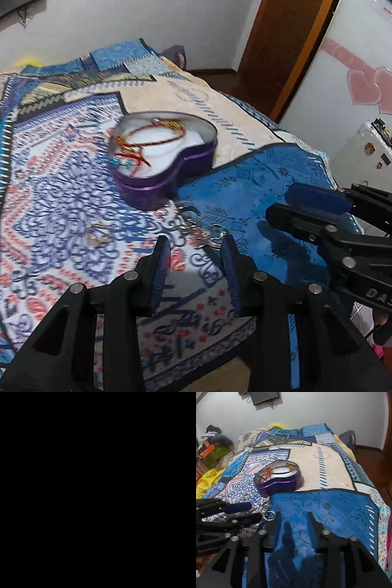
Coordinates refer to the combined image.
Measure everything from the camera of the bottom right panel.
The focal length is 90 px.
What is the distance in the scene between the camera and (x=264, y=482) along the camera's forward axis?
16.8cm

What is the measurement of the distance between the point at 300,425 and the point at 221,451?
1435 mm

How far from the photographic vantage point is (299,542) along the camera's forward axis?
0.369ft

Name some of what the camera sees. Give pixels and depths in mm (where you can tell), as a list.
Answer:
- bedspread [326,467]: 216 mm
- wooden floor [375,467]

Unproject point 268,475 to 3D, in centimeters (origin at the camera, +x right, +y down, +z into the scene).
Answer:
(-5.9, -3.3, 20.7)

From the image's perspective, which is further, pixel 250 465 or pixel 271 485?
pixel 250 465

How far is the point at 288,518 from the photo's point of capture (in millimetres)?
142

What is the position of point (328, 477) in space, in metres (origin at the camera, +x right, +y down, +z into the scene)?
(0.073, -0.027, 0.187)

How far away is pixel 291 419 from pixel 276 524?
4.865ft

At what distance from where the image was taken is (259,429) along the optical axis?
0.632m

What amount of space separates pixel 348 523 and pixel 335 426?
1.553 metres

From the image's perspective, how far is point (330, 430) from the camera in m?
0.559

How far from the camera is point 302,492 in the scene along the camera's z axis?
0.174 metres

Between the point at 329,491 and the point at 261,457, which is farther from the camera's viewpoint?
the point at 261,457

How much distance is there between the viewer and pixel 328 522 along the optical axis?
119 mm

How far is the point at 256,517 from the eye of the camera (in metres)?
0.131

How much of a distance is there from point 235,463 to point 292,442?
240 mm

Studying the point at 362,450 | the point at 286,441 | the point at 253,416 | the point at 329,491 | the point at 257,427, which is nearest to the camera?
the point at 329,491
